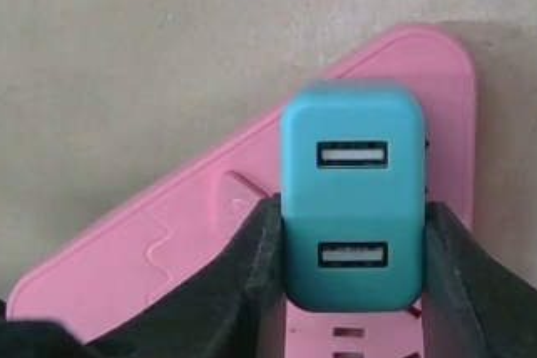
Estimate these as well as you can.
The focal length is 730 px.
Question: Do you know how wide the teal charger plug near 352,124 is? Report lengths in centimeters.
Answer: 2.5

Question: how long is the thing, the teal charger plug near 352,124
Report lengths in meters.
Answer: 0.040

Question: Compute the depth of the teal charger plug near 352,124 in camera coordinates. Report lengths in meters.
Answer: 0.127

